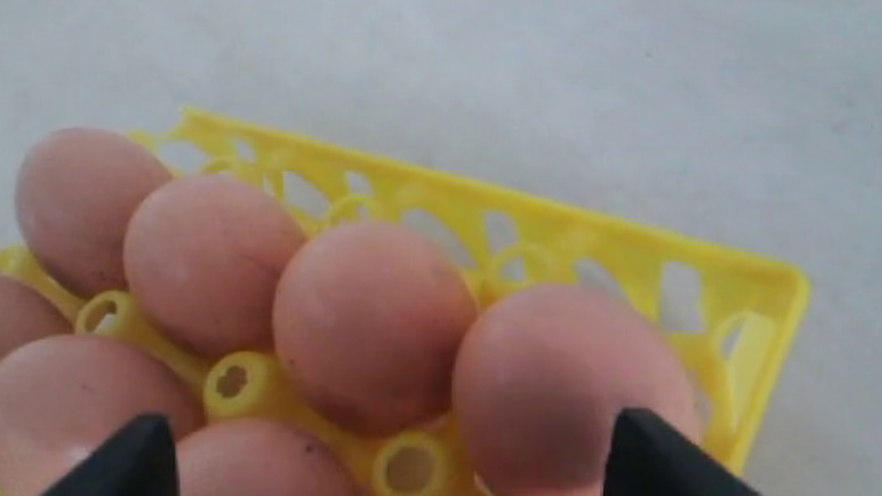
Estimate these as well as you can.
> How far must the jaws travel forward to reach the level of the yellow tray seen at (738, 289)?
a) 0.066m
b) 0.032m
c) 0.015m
a
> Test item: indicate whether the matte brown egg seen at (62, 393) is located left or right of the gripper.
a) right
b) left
b
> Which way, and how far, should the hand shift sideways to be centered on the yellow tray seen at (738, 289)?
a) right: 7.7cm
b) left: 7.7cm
a
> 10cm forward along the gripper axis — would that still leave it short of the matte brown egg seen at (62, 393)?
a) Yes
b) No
b
